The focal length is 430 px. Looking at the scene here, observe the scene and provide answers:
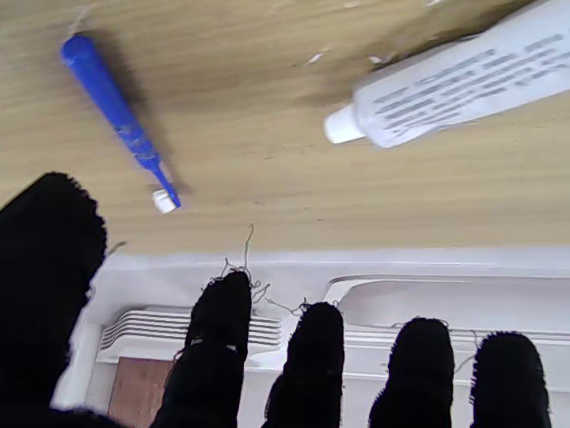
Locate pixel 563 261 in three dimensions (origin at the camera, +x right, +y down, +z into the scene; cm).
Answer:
(31.1, 5.3, 49.4)

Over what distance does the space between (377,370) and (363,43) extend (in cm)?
42.0

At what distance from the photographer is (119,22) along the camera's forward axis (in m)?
0.178

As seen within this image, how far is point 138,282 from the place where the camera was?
598 mm

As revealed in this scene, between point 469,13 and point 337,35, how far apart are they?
51 mm

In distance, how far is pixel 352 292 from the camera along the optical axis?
0.535 metres

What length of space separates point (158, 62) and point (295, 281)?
15.50 inches

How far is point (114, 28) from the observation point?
0.595ft

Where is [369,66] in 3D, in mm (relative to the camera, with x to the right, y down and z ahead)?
(39, -68, 202)

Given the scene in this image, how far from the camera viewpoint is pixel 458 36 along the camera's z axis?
180 millimetres

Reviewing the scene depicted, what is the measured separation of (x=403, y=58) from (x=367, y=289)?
37.8 centimetres

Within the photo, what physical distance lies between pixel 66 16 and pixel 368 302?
0.445 metres

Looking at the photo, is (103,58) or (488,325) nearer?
(103,58)

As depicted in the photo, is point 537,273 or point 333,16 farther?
point 537,273

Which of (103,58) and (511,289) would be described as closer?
(103,58)

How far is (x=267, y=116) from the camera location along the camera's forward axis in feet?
0.821

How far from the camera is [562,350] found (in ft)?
1.593

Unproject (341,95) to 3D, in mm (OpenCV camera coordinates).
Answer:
(29, -62, 226)

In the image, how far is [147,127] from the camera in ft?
0.863

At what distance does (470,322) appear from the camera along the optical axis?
0.503 metres

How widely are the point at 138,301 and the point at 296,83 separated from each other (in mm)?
467
